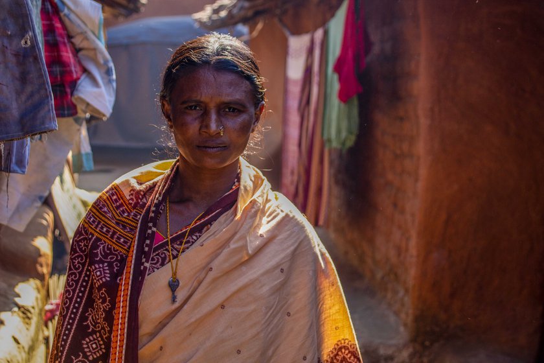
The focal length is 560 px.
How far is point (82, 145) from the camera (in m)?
3.88
